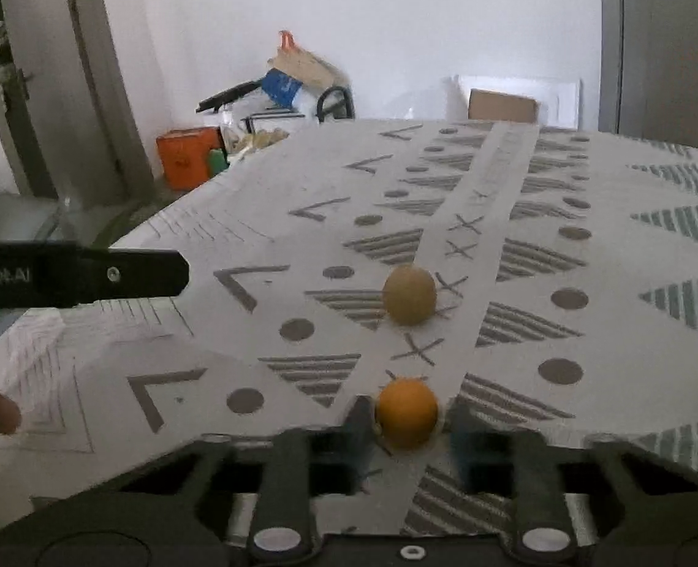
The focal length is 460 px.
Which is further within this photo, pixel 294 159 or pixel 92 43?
pixel 92 43

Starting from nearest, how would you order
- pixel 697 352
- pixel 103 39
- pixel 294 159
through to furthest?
pixel 697 352
pixel 294 159
pixel 103 39

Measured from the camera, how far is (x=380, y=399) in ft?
0.54

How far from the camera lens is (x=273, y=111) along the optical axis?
6.141 feet

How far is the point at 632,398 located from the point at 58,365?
31.4 cm

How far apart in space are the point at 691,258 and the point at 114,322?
1.168ft

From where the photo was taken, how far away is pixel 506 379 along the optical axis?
0.18 meters

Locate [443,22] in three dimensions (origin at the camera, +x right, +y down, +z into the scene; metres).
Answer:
(0.320, -0.971, 1.477)

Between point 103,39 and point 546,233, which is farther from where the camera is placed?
point 103,39

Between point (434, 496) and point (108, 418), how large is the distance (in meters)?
0.16

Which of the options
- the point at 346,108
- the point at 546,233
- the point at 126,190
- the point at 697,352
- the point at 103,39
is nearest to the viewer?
the point at 697,352

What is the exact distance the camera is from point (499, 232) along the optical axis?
0.26 metres

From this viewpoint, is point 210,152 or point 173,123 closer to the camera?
point 210,152

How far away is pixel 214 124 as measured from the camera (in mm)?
1956

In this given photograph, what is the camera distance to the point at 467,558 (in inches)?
2.00

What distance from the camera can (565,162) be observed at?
0.33m

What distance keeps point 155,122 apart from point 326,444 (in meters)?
2.85

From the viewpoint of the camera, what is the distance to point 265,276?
10.84 inches

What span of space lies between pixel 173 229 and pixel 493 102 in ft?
4.80

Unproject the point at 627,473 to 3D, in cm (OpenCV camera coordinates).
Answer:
(4.7, 3.3, 6.4)

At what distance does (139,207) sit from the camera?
8.363 feet

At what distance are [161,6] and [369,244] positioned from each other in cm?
256.2

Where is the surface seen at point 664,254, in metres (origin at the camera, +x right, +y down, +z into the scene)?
(0.179, -0.019, 0.217)
